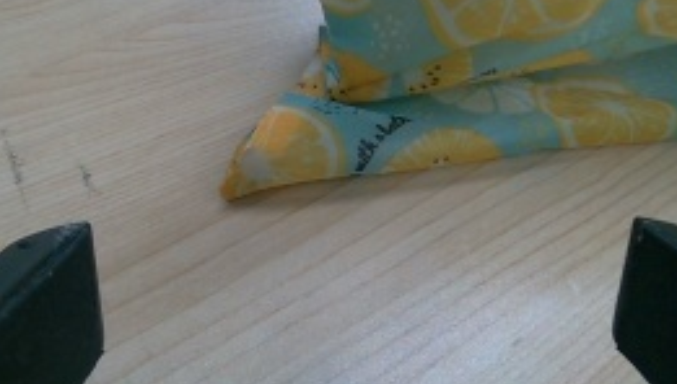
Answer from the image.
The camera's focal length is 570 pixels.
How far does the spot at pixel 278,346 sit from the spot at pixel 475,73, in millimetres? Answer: 110 mm
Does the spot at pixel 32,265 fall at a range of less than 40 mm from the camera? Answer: No
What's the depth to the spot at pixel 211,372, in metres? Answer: 0.148 m
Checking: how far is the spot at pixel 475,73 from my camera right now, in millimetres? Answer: 193 mm
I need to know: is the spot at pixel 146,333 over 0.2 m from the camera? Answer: No
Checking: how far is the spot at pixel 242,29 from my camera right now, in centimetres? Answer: 23.9 cm
